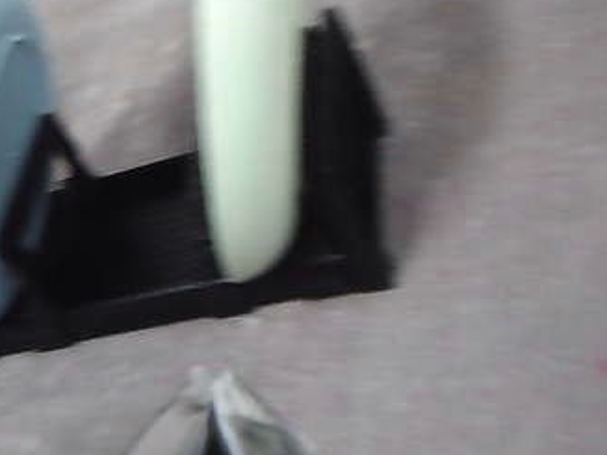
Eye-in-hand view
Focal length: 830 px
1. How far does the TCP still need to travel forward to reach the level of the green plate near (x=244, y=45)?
16.6 centimeters
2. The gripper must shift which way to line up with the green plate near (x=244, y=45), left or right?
Right
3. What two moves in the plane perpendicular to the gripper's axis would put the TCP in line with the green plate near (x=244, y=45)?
1.1 centimeters to the right, then 3.1 centimeters up
